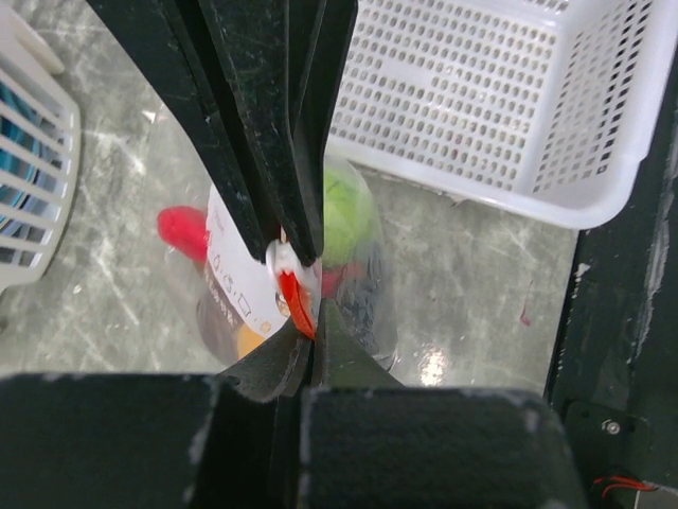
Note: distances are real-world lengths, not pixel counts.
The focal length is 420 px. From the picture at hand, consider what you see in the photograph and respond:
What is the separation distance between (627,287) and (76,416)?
441 mm

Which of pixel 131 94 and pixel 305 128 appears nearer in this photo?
pixel 305 128

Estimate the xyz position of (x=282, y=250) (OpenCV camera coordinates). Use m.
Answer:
(-0.015, -0.002, 0.111)

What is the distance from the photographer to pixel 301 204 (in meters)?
0.101

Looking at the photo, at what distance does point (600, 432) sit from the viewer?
351mm

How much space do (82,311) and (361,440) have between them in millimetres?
418

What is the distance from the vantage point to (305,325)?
110 mm

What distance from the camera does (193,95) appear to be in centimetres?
8.3

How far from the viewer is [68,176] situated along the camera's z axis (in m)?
0.368

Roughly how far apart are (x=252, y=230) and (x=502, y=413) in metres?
0.086

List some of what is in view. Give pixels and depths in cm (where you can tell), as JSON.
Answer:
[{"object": "basket", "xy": [476, 196], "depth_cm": 27.9}, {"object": "bag", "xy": [237, 281]}]

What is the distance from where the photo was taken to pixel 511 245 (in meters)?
0.380

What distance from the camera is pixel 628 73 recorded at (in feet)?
0.994

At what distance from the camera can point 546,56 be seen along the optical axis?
401 millimetres

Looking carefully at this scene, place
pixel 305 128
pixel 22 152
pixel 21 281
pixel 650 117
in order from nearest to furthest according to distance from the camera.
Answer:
pixel 305 128
pixel 650 117
pixel 22 152
pixel 21 281

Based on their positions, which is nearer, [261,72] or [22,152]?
[261,72]

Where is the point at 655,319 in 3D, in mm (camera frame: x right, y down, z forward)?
(283, 56, 365)
